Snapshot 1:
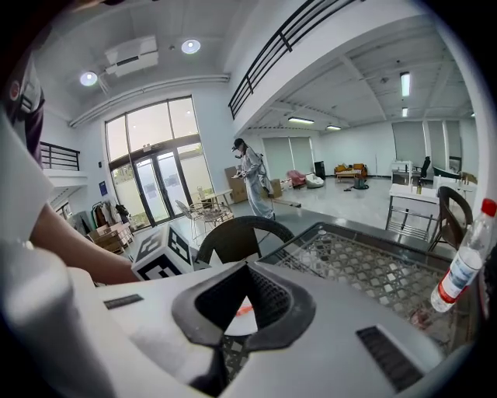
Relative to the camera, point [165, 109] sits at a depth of 9.2 feet.
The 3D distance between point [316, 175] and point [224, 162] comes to 15.7 feet.
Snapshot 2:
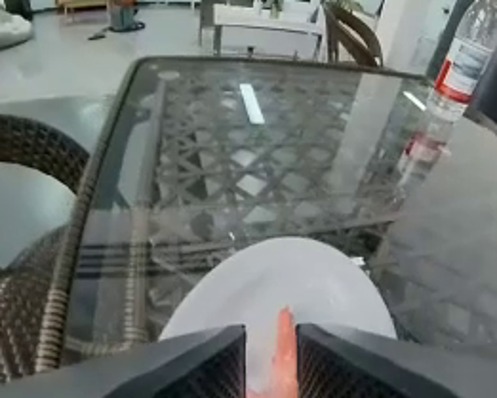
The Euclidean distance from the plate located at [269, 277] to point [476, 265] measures 0.7 feet.
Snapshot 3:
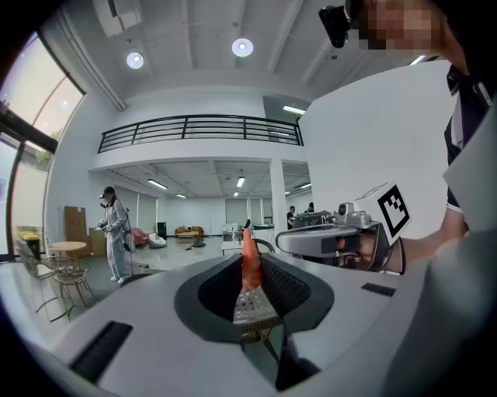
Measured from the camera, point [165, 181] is 13.1 feet away.
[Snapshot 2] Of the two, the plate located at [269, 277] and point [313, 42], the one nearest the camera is the plate located at [269, 277].
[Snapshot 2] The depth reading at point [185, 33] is 12.1 feet.
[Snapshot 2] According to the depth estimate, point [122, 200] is 0.8 feet from the camera.
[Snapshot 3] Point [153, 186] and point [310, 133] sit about 20.8 feet from each other.
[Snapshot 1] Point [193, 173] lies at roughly 11.9 feet from the camera.
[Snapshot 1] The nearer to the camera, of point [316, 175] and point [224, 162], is point [224, 162].
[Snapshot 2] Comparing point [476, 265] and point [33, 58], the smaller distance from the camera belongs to point [476, 265].
